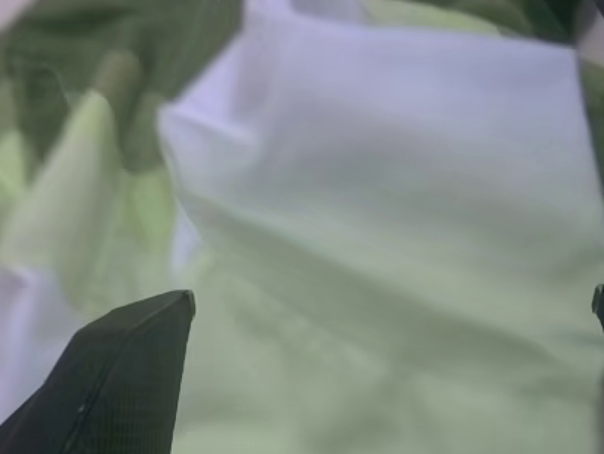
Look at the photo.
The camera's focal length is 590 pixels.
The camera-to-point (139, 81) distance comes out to 25.2 cm.
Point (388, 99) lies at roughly 17.6 cm from the camera.
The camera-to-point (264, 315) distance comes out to 18.5 cm.
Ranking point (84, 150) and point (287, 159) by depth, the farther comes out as point (84, 150).
